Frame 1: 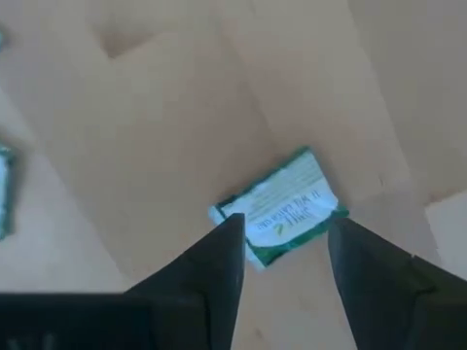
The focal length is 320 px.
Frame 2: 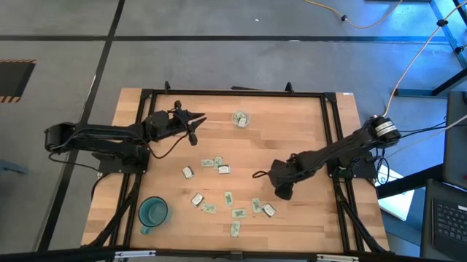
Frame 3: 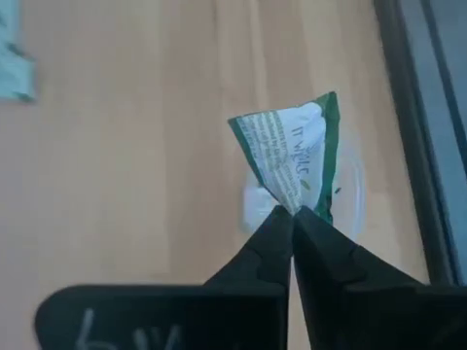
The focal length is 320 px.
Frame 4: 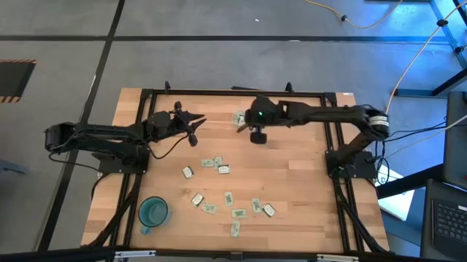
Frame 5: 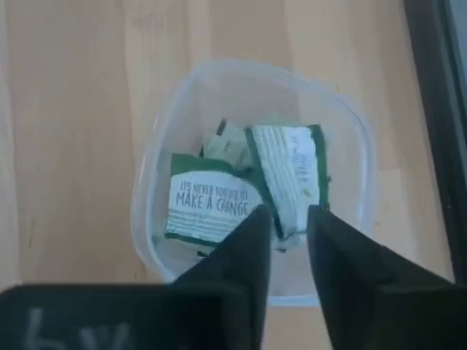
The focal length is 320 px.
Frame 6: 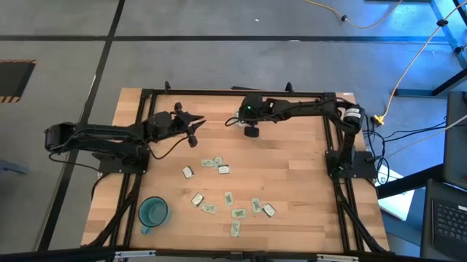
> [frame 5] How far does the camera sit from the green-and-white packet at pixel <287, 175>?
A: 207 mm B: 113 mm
B
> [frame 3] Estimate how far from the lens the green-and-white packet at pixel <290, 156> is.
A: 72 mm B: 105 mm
B
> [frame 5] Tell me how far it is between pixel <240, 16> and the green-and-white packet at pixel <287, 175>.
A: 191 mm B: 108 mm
B
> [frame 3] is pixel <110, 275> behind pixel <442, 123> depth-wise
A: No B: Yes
A
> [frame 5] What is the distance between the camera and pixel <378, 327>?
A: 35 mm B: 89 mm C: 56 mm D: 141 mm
C
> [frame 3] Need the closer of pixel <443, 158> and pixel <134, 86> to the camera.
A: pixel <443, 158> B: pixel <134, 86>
B
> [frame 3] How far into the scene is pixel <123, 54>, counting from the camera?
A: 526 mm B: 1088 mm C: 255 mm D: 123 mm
C
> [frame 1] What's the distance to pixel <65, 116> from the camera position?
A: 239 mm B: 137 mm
B
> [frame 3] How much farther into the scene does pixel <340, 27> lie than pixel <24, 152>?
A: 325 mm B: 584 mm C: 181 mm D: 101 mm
D
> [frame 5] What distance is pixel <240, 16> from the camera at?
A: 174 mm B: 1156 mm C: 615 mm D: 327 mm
A
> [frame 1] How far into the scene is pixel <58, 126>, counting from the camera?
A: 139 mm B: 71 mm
A
